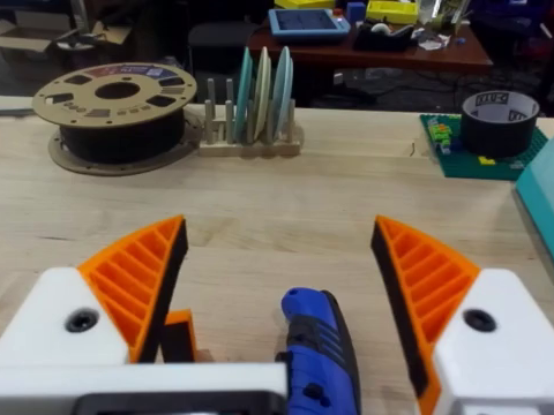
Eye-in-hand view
Camera distance of the spot at pixel 207,40?
Answer: Around 2397 millimeters.
How far from the spot at pixel 274,21 is the spot at pixel 343,377?
Answer: Around 1214 millimeters.
What's the distance to the spot at pixel 188,65 from the camera position?
Answer: Around 3189 millimeters.
Give me the depth of the spot at pixel 274,21.
Answer: Around 1276 millimeters.
Which sits further from the lens, the spot at pixel 343,377 or the spot at pixel 91,243?
Answer: The spot at pixel 91,243.
How far away from the viewer does the spot at pixel 216,121 sit?
Answer: Around 576 millimeters.
How far off is the spot at pixel 224,278 from whoever took this picture?
Answer: Around 376 millimeters.
